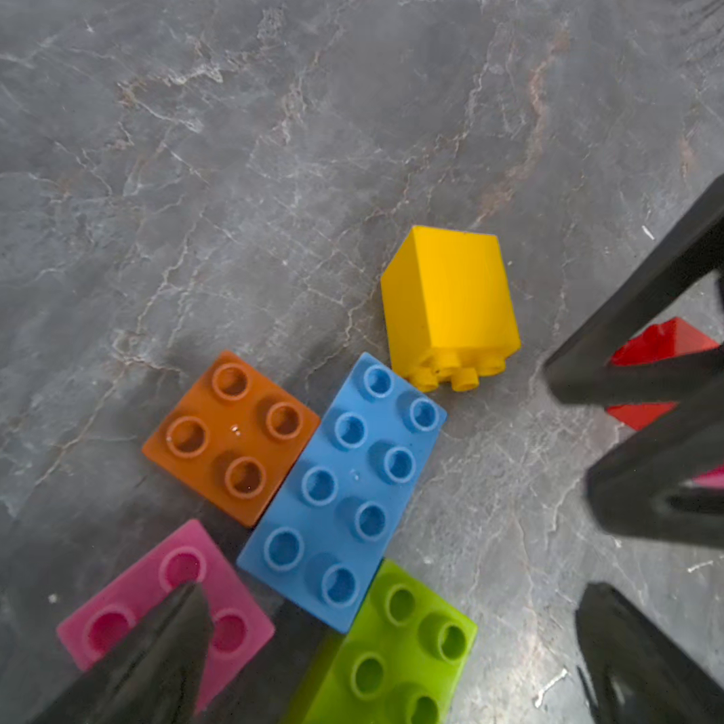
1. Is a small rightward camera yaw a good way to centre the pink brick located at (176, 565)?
No
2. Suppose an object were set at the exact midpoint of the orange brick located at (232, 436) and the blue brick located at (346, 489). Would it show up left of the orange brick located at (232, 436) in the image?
No
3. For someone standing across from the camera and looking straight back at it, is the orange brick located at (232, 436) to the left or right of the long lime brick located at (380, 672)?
Right
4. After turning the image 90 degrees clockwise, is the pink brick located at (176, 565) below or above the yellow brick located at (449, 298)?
Above
